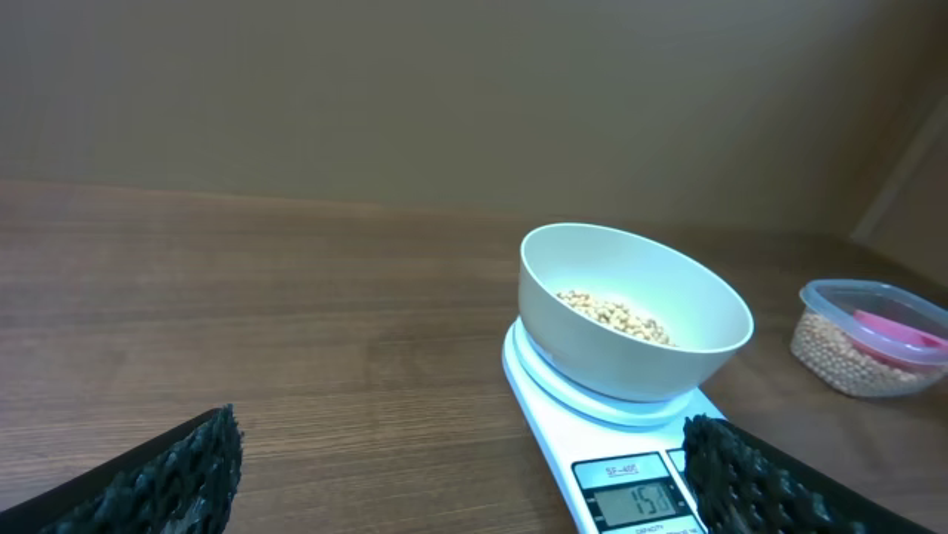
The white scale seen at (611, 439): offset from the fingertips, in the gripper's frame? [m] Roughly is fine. You'd move 0.09 m right, 0.17 m down and 0.16 m forward.
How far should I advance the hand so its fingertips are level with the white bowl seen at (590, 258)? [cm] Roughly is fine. Close to 31 cm.
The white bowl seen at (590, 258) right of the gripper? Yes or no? yes
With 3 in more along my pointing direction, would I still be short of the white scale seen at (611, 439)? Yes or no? yes
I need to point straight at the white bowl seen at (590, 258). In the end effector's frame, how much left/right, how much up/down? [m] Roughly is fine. The sideways and vertical offset from the gripper's axis to the white bowl seen at (590, 258) is 0.10 m right and 0.10 m down.
